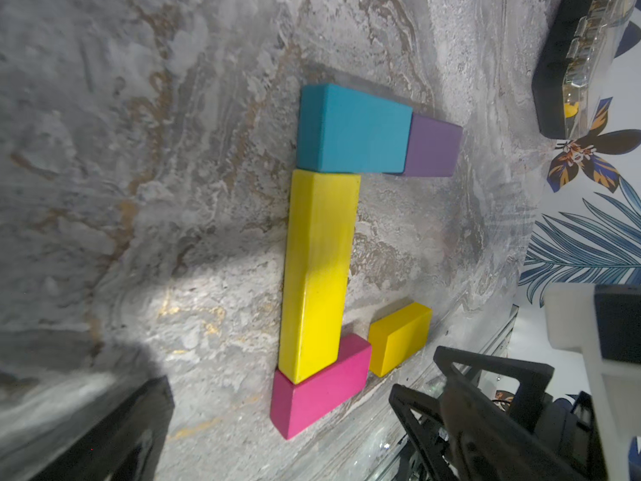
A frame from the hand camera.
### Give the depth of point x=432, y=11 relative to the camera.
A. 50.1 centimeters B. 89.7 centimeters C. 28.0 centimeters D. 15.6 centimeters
D. 15.6 centimeters

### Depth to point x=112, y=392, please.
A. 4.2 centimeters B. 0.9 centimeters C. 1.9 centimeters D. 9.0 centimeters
D. 9.0 centimeters

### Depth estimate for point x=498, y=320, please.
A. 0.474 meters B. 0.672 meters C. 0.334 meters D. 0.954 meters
A. 0.474 meters

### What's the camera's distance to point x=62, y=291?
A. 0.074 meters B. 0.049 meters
A. 0.074 meters

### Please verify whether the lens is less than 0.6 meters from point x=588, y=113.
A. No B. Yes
B. Yes

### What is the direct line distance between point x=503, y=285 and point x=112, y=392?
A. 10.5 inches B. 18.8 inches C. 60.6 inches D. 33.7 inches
B. 18.8 inches

